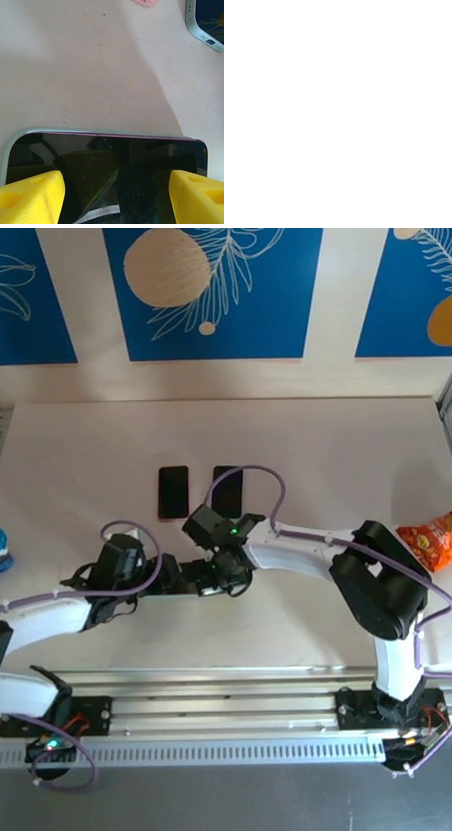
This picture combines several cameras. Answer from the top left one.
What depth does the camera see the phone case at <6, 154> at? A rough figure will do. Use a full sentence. The phone case at <6, 154> appears at a camera distance of 0.09 m.
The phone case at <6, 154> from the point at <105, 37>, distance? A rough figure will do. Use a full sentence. The segment joining the phone case at <6, 154> and the point at <105, 37> has a length of 0.10 m.
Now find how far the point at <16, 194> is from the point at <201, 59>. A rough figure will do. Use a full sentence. From the point at <201, 59> to the point at <16, 194> it is 0.20 m.
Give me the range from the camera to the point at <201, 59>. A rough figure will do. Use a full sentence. The photo places the point at <201, 59> at a depth of 0.20 m.
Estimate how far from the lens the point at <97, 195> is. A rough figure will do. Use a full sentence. The point at <97, 195> lies at roughly 0.12 m from the camera.
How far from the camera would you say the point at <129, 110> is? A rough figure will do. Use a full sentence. The estimated depth of the point at <129, 110> from the camera is 0.14 m.
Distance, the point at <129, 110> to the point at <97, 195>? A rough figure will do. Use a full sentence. The distance of the point at <129, 110> from the point at <97, 195> is about 0.06 m.
